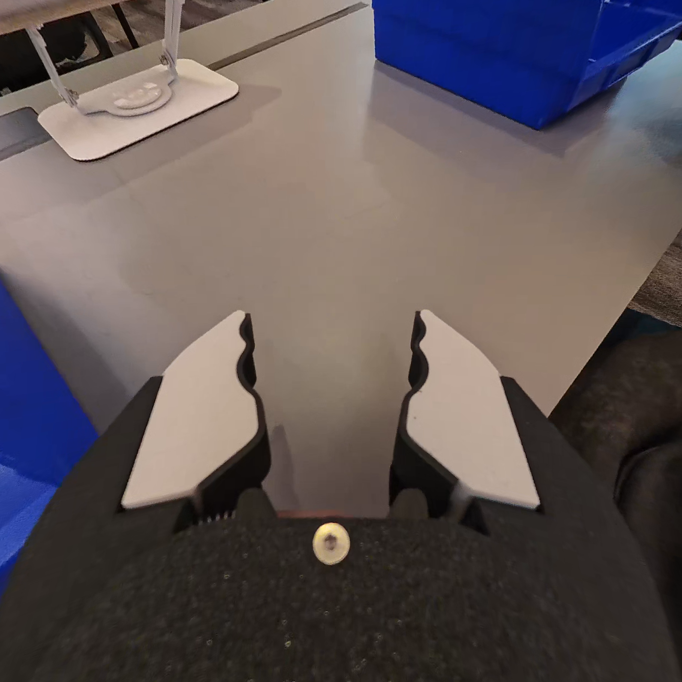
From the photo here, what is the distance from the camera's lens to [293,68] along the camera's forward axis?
42.1 centimetres

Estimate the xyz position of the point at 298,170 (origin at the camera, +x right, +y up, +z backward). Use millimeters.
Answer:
(-45, 180, -309)

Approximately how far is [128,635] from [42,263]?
1.112 ft

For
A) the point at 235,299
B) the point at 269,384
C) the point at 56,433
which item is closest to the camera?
the point at 56,433

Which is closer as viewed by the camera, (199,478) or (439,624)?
(439,624)

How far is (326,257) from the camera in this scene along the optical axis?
9.90 inches

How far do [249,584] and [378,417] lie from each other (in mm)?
149

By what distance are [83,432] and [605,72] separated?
1.691ft

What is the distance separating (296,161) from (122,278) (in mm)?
205

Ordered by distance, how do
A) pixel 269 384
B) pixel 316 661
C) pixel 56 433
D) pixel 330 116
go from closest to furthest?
pixel 316 661, pixel 56 433, pixel 269 384, pixel 330 116

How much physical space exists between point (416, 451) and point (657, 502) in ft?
0.781

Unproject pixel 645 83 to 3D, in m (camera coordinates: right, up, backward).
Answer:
(0.364, 0.310, -0.360)

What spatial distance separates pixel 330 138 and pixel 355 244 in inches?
6.52

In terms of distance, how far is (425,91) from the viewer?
1.228 ft

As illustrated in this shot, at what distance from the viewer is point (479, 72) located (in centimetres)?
32.8

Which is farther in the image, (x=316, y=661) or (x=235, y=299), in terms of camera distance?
(x=235, y=299)

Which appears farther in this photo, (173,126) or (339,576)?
(173,126)

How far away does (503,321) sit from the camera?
21.7 centimetres

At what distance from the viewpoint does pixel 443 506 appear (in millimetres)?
68

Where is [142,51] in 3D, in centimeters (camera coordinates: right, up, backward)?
(-32.3, 47.0, -47.0)

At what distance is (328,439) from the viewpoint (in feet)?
0.602

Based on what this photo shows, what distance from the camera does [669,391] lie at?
0.246m

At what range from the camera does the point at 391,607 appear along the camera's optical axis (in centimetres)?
4.4
